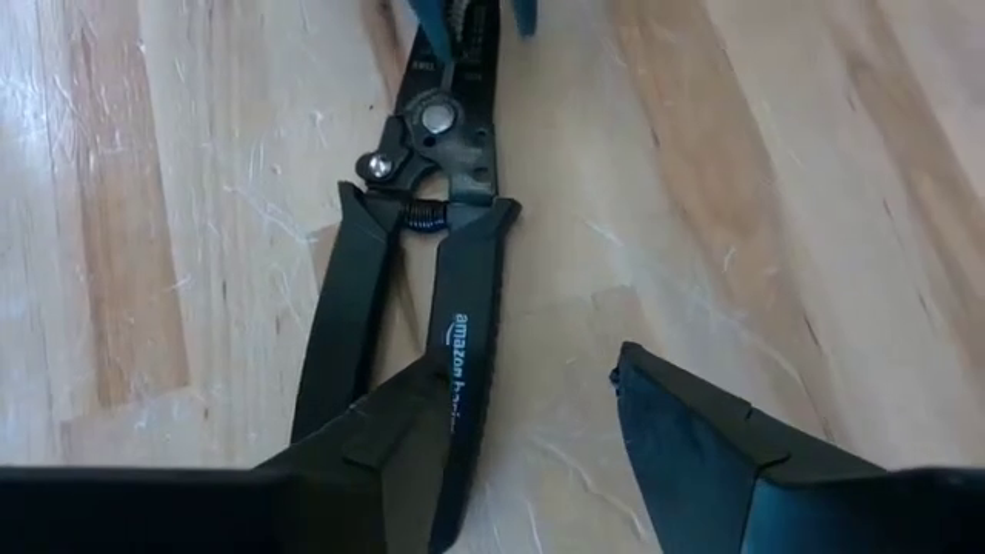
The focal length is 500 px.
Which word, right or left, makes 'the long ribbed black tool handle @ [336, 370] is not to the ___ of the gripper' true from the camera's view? right
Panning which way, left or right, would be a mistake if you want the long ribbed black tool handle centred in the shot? right
